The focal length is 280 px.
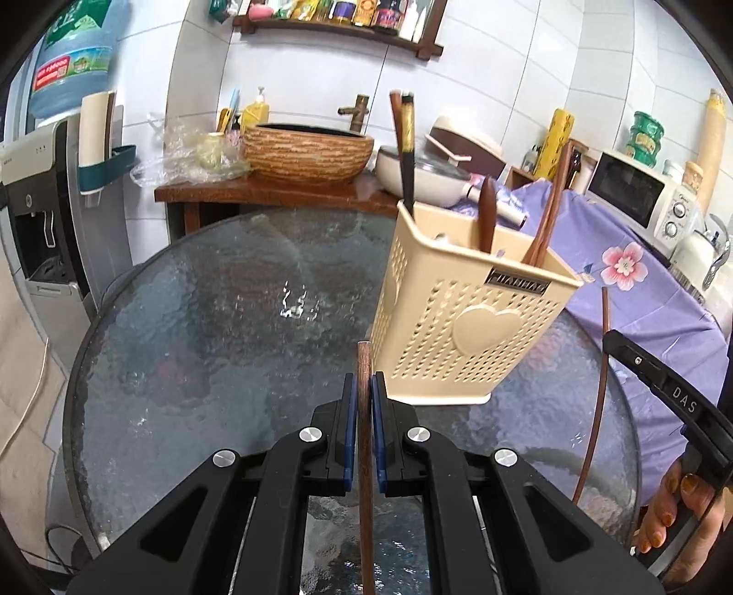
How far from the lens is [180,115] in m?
0.528

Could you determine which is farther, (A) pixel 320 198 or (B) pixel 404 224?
(A) pixel 320 198

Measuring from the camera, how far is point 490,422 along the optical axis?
0.244 metres

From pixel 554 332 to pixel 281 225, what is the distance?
520 mm

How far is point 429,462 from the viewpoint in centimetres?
6.6

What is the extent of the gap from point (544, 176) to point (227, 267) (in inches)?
47.71

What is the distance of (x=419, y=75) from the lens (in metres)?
0.790

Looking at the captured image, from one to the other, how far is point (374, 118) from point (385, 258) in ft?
2.574

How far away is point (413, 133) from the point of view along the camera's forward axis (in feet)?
0.520

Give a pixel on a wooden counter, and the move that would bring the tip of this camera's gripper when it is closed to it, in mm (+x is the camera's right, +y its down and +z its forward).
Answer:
(275, 190), offset (-220, -322, 487)

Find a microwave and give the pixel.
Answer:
(642, 197)

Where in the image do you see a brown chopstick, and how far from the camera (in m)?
[365,440], 0.110 m

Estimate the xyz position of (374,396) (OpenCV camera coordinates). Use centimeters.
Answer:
(0.3, 3.3, 10.3)

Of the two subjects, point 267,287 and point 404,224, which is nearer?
point 404,224

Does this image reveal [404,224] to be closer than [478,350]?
Yes

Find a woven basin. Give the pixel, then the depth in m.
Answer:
(307,148), 0.584 m

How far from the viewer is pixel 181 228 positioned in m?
0.708

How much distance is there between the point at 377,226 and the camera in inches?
21.93

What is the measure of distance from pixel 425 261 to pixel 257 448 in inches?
6.99

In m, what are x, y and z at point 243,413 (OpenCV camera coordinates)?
(-0.100, 0.086, 0.202)

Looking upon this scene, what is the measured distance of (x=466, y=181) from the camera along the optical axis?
27.35 inches

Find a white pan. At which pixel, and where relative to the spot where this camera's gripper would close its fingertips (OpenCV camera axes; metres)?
(431, 178), offset (0.168, -0.368, 0.526)

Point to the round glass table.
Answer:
(220,329)
